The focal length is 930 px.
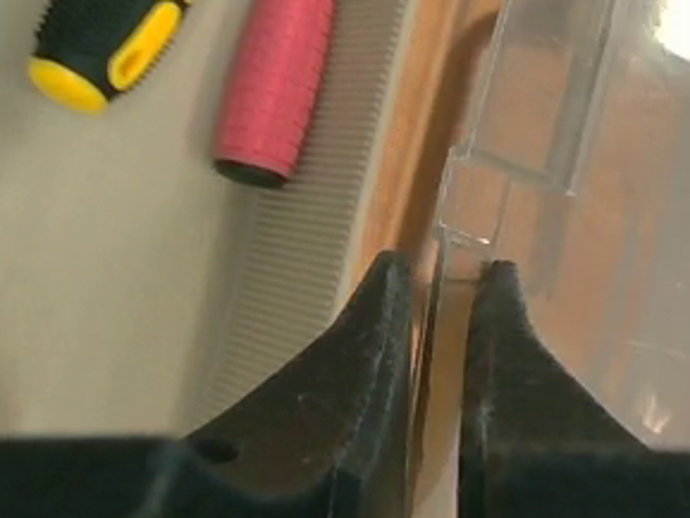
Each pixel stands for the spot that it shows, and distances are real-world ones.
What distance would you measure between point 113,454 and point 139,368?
1.460 feet

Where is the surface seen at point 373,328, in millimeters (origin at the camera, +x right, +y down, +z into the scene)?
(4, 8, 111)

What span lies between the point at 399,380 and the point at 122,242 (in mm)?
368

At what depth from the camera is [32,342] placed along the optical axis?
0.432 m

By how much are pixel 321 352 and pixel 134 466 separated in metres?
0.068

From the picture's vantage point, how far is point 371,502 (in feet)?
0.241

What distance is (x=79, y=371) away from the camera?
0.450m

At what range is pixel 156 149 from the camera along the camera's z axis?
0.455m

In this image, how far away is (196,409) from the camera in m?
0.494

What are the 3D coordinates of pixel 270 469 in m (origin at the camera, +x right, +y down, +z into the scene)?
(-0.005, 0.016, 0.074)

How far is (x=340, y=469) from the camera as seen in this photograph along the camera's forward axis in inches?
2.77

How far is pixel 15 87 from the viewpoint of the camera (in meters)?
0.403

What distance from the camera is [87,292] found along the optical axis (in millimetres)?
446

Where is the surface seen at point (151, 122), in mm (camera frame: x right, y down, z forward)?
(-90, -65, 450)

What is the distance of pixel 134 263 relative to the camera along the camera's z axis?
1.505 feet
